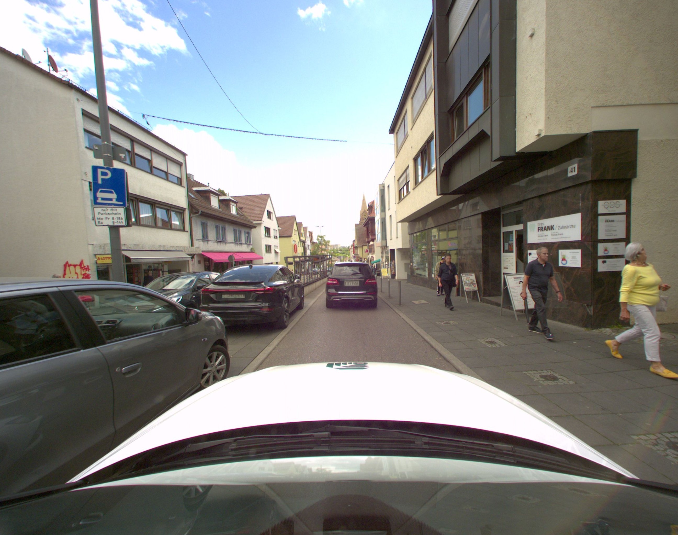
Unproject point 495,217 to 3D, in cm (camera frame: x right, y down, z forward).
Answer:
(513, -161, 859)

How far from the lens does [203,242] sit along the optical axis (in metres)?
22.0

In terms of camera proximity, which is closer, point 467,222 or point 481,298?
point 481,298

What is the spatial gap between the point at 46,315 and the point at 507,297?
25.9 ft

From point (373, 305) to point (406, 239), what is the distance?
12907 millimetres

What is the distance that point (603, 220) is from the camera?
4843mm

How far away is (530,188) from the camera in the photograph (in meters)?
6.19

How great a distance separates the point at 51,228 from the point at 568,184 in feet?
65.4

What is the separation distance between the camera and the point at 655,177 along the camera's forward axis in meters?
4.82

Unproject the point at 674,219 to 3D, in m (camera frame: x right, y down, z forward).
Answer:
(6.34, -0.87, 4.86)

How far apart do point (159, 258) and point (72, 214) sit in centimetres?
394

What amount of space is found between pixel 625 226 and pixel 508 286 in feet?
7.54

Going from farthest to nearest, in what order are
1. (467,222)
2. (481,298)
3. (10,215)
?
(10,215)
(467,222)
(481,298)

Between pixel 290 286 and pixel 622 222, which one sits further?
pixel 290 286

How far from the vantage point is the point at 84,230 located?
40.2 ft

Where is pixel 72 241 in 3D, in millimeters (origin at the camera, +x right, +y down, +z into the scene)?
(-13131, -1158, 12279)

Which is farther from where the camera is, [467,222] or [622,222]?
[467,222]

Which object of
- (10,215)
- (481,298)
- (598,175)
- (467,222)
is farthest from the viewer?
(10,215)

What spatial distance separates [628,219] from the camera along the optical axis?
15.9ft

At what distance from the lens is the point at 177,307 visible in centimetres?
258

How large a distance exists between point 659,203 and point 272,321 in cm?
815

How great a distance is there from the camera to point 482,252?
8.67 meters

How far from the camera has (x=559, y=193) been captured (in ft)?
18.0
